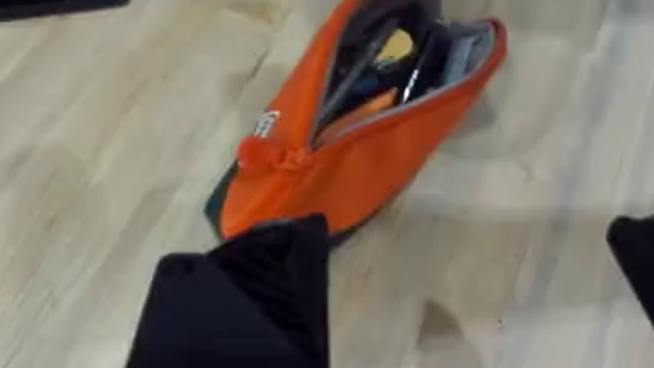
The Euclidean distance from the surface at 505,14 to the surface at 39,290 measures 39.7 centimeters.
The Euclidean distance from the surface at 617,90 to the surface at 571,51 measures 4.7 centimeters.
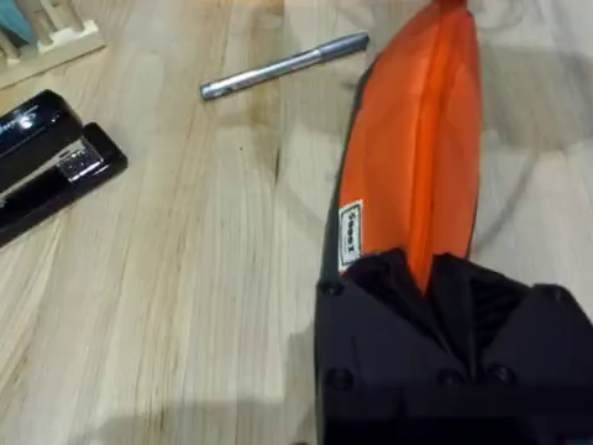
The Euclidean distance from the surface at 272,101 to the surface at 545,234 measures 21.5 centimeters.
The Euclidean distance from the surface at 307,234 to the surface at 297,114 measures 9.9 centimeters.
